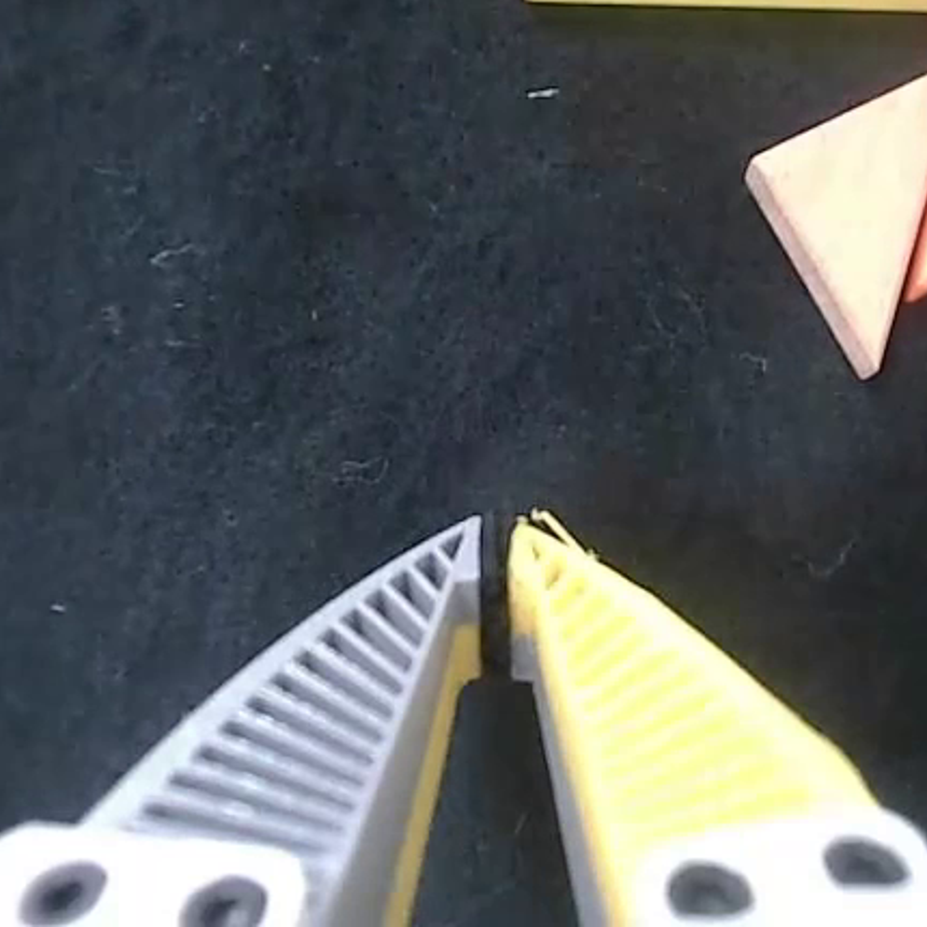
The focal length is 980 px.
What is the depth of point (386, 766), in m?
0.087
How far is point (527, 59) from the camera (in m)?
0.153
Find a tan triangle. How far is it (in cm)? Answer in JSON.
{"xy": [841, 192], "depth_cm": 14.4}
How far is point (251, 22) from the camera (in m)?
0.157
